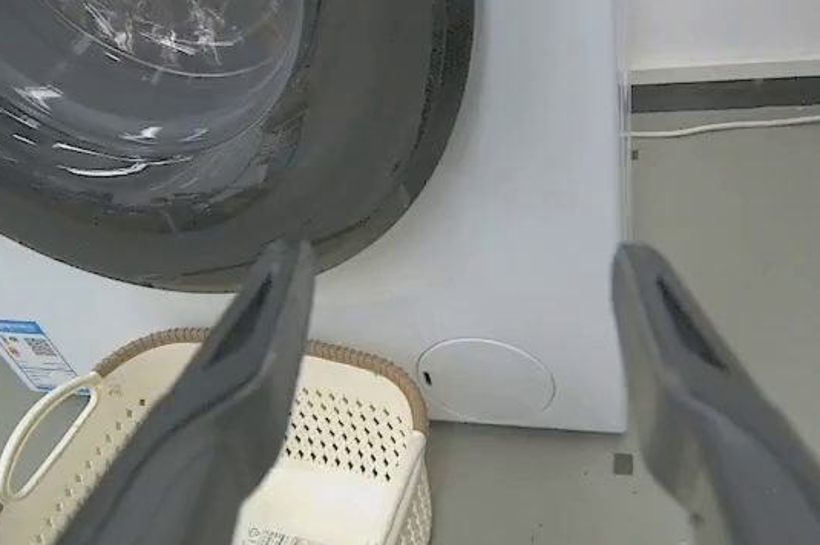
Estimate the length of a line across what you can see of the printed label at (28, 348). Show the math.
True span ≈ 8.4 cm
Edges: (5, 320), (57, 384)
Apparent span = sqrt((57 - 5)^2 + (384 - 320)^2) = 82 px
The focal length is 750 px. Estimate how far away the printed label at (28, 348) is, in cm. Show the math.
Distance = focal length * true span / apparent span = 750 * 8.4 / 82 = 76.8 cm
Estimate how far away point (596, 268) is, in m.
0.504
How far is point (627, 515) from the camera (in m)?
0.604
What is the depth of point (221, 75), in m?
0.501
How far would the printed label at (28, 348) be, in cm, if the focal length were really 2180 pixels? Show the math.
Distance = focal length * true span / apparent span = 2180 * 8.4 / 82 = 223.3 cm
